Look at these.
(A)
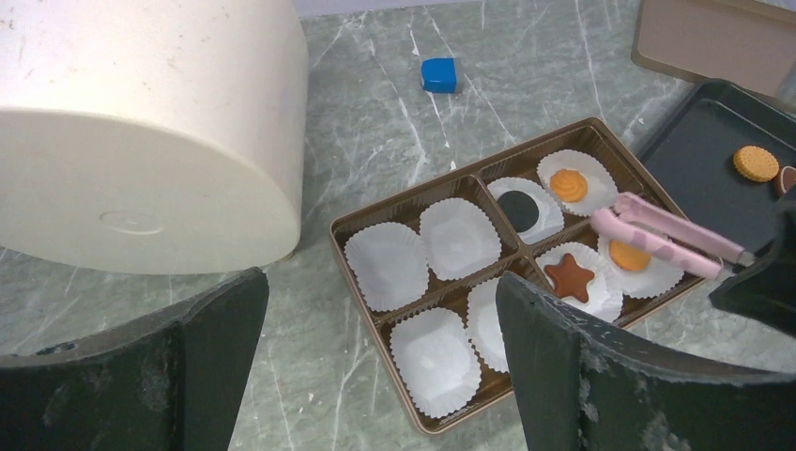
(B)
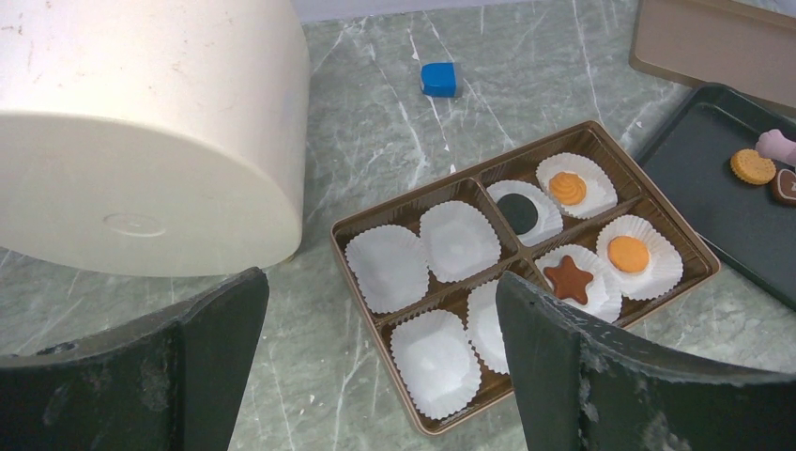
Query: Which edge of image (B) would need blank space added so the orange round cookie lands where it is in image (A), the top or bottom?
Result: bottom
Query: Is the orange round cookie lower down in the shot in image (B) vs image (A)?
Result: yes
